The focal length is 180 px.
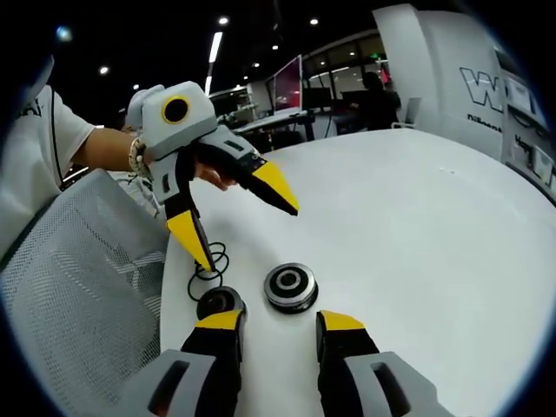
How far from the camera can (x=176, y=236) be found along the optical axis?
0.117 meters

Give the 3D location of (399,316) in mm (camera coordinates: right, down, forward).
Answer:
(94, 75, 109)

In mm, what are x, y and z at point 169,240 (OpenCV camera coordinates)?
(-182, 31, 263)

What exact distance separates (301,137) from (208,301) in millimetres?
2370

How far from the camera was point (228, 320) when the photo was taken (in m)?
0.093

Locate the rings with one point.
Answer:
[221, 285]

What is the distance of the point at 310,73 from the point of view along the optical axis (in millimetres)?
3133

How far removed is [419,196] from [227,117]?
12.664 feet

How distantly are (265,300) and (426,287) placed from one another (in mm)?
150

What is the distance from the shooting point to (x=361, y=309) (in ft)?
0.409

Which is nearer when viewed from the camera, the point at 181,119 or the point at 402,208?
the point at 181,119

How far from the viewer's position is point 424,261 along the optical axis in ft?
0.463

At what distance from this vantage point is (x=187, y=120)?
133 mm

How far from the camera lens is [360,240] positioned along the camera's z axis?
0.188 meters

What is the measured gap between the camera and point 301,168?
397 millimetres

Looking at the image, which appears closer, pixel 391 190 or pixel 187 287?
pixel 187 287

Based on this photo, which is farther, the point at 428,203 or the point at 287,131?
the point at 287,131

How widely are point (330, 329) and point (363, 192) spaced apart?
9.45 inches
